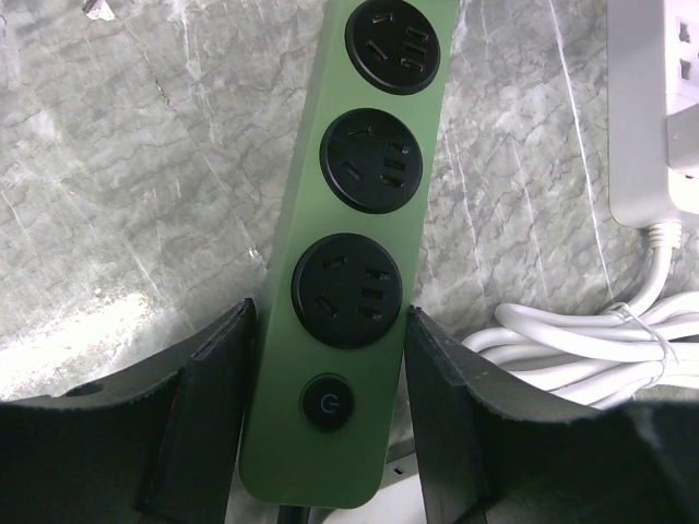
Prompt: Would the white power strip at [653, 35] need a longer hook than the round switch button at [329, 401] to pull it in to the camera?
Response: yes

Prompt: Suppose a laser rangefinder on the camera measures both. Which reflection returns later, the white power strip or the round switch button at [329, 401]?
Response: the white power strip

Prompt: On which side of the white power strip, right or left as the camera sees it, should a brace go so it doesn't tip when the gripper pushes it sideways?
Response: right

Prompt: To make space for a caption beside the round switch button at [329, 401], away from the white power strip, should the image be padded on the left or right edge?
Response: left

